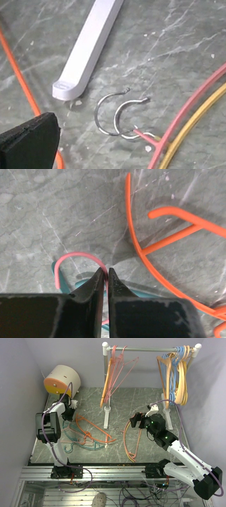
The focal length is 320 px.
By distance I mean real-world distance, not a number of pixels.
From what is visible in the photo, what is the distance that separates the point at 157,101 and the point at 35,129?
262 millimetres

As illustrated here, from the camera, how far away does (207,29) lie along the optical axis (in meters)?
0.38

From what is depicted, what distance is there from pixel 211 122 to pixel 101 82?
150 mm

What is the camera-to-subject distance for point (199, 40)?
383mm

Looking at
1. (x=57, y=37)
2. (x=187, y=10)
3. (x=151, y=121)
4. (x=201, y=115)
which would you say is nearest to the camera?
(x=201, y=115)

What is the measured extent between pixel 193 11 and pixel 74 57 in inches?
6.40

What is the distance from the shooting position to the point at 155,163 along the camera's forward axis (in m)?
0.34

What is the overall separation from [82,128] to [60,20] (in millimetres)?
169

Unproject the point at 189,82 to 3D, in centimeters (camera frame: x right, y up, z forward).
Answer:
(9.0, 0.2, 37.1)

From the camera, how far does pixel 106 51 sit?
1.421 ft

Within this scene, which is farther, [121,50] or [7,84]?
[7,84]

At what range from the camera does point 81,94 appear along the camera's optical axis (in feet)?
1.40

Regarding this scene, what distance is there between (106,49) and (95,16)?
0.149 ft

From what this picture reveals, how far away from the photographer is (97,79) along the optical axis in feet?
1.39

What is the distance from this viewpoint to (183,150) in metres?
0.35

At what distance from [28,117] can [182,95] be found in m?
0.21

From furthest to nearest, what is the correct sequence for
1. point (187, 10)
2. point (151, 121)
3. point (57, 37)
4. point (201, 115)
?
point (57, 37), point (187, 10), point (151, 121), point (201, 115)

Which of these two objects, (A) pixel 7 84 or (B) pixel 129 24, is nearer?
(B) pixel 129 24

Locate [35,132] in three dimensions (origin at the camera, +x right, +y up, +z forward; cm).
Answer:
(-2.9, -1.8, 13.1)

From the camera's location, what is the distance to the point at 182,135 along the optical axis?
34.5cm

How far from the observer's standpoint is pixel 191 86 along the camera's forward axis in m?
0.37

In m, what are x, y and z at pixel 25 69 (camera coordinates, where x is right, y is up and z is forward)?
(-0.122, 0.022, 0.480)
